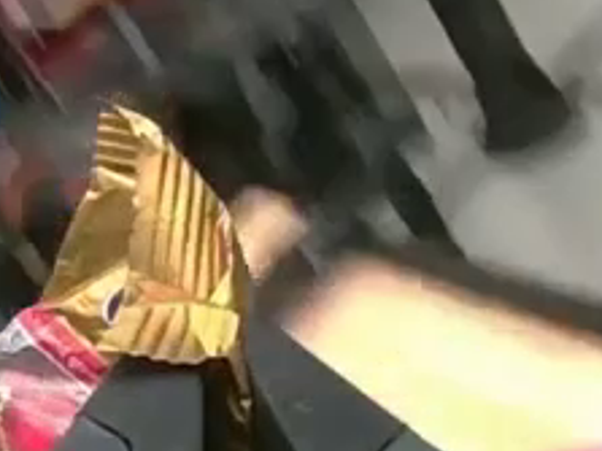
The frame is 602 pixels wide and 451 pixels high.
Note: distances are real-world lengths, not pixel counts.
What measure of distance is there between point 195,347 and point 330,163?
2.352 m

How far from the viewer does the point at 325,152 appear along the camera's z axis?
2415 mm

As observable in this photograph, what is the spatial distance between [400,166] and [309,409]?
71.8 cm

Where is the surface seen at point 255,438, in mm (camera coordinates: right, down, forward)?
(-5, 21, 86)

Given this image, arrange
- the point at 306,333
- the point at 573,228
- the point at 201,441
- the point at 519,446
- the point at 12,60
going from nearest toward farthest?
1. the point at 201,441
2. the point at 519,446
3. the point at 306,333
4. the point at 573,228
5. the point at 12,60

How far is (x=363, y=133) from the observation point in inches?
95.31

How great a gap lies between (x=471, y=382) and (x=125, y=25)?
10.964 feet

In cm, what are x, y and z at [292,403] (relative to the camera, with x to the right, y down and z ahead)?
(-0.1, 1.6, 8.1)

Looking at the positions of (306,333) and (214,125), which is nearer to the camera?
(306,333)

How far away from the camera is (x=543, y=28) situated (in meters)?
2.693

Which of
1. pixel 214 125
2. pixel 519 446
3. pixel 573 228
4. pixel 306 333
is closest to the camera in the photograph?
pixel 519 446

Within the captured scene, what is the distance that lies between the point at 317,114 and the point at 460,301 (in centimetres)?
174.4

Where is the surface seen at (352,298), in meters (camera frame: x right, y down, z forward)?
(0.038, 0.059, 0.731)

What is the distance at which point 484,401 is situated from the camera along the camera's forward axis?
23.12 inches

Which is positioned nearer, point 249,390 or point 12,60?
point 249,390

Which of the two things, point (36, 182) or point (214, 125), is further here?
point (214, 125)

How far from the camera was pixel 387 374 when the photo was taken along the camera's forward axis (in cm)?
64.6

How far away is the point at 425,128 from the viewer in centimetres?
254.1

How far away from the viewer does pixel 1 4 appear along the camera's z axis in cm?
391.9

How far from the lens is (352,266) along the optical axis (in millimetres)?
763

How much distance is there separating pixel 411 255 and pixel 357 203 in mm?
79

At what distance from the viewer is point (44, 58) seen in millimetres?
3959

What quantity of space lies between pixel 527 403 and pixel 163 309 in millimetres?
512
